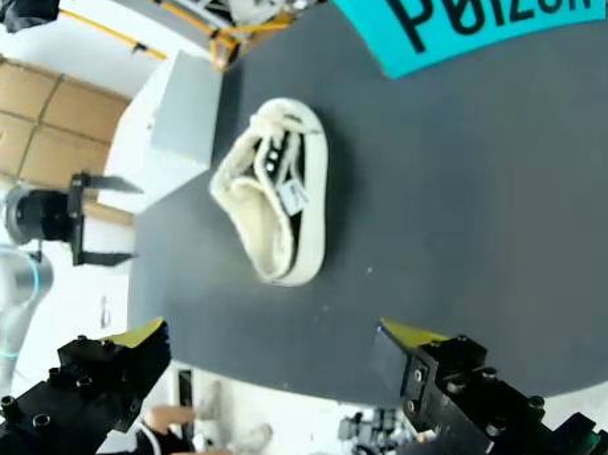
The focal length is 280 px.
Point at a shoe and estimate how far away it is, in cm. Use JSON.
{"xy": [268, 184], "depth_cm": 28.5}
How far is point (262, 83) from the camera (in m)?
0.495
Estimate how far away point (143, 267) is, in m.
0.695
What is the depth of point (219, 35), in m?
1.795
